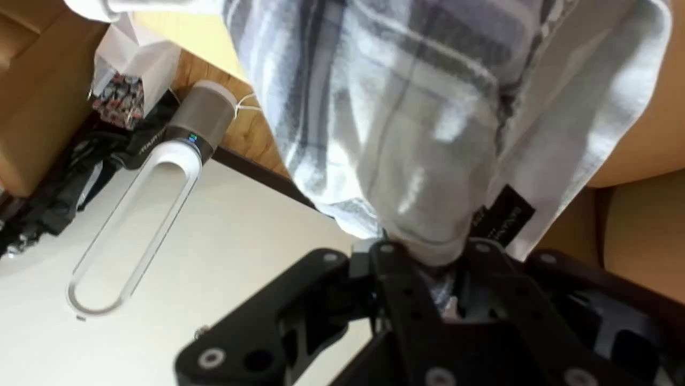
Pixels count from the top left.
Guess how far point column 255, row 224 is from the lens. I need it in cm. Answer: 191.3
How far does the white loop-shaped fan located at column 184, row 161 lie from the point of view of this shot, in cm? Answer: 151.0
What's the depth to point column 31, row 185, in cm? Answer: 147.7
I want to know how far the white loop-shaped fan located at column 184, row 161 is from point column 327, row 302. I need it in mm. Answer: 1529
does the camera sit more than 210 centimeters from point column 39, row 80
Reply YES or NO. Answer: NO
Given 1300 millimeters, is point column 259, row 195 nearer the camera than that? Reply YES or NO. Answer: NO
